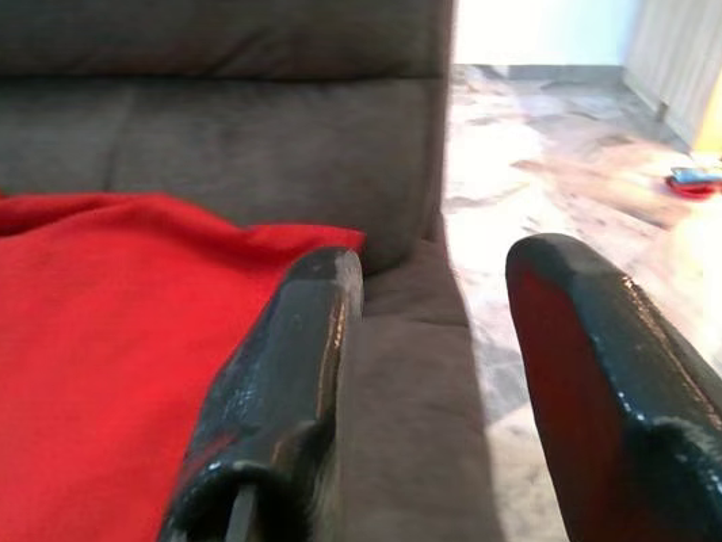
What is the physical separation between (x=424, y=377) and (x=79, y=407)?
0.794 feet

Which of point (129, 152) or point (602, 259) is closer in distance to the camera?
point (602, 259)

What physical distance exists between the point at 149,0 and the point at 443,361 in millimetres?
364

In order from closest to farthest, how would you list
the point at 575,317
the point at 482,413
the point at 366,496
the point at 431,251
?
the point at 575,317 < the point at 366,496 < the point at 482,413 < the point at 431,251

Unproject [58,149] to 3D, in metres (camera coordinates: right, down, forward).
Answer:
(-0.270, -0.108, 0.484)

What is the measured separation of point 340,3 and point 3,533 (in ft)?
1.35

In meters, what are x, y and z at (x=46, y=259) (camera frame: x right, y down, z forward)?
(-0.255, -0.009, 0.438)

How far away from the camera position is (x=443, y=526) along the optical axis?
322 mm

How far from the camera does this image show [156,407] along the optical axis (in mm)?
347

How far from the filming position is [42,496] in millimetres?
301

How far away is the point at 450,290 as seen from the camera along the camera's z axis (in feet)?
1.71

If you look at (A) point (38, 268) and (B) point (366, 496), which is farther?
(A) point (38, 268)

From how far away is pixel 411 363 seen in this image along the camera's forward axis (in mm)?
430

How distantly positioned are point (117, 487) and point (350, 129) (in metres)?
0.32

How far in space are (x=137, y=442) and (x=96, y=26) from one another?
330mm

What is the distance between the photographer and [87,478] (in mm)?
309

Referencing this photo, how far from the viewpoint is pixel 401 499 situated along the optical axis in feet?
1.09

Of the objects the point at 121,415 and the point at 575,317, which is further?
the point at 121,415

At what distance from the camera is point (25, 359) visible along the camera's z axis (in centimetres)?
37.4

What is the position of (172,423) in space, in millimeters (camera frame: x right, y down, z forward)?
(-119, 96, 339)

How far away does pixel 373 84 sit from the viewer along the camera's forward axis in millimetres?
462

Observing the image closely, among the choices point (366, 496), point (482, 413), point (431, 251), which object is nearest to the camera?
point (366, 496)

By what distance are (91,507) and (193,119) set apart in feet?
1.02
